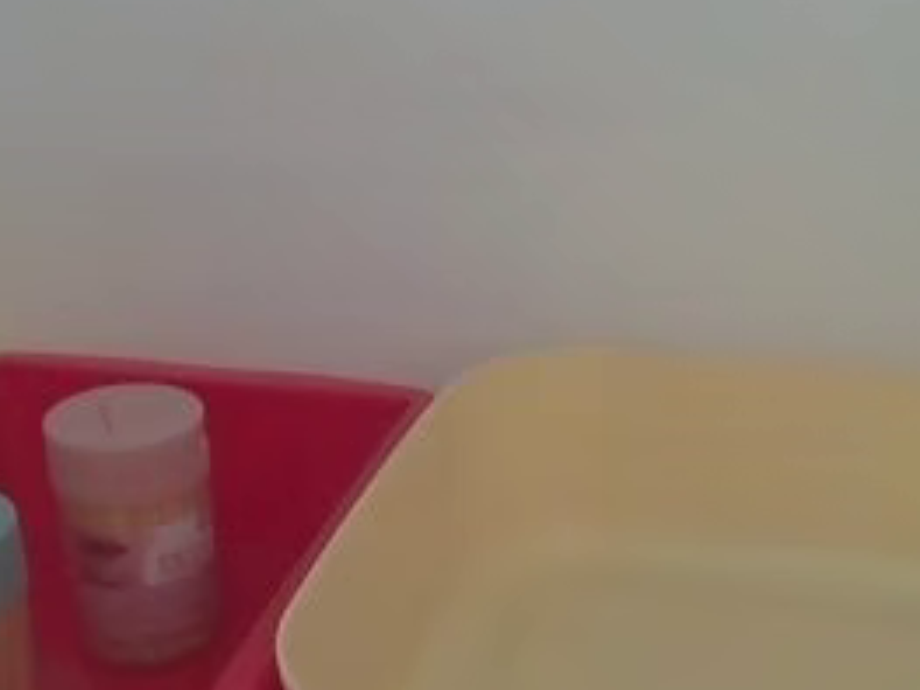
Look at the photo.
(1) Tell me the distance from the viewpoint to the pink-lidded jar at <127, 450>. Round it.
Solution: ~40cm.
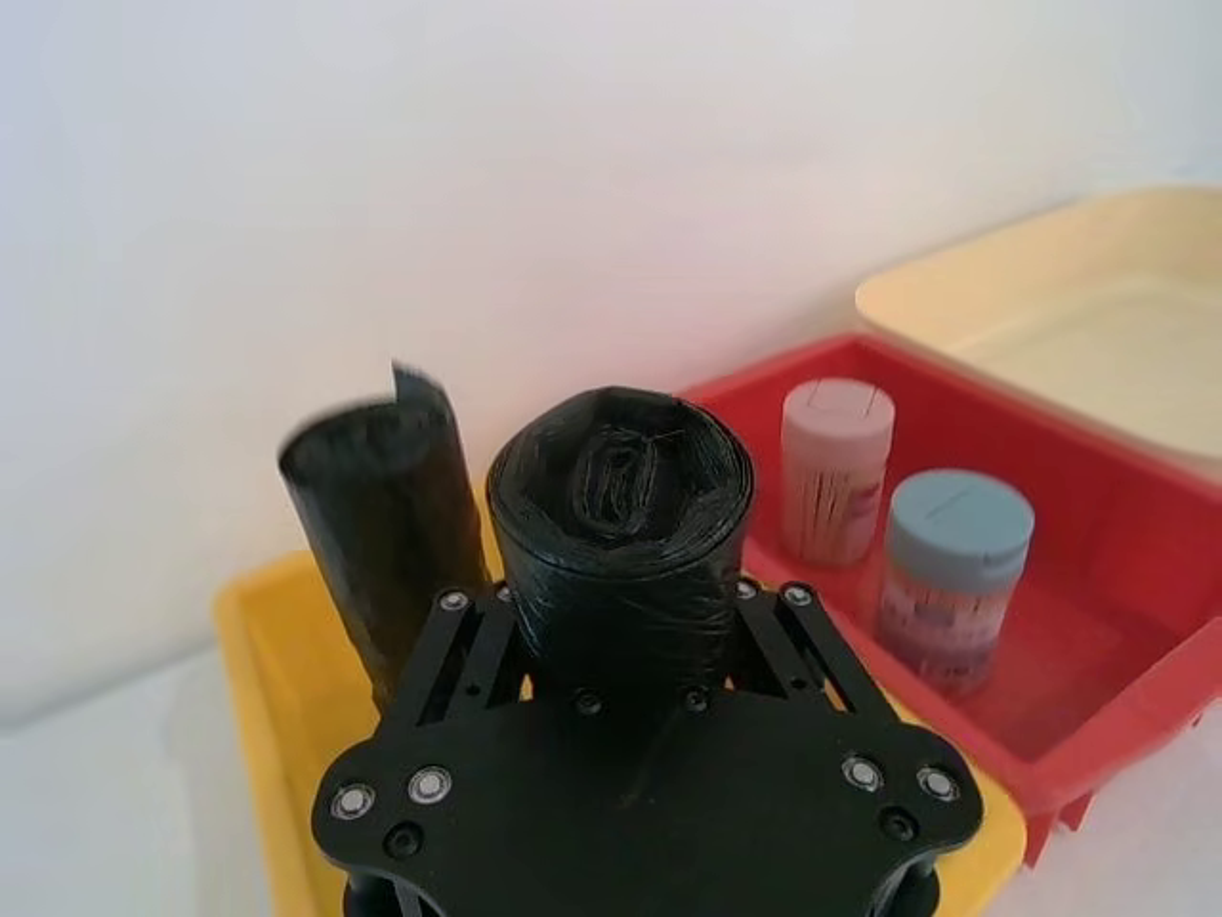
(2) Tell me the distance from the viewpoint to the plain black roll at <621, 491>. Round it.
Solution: ~12cm.
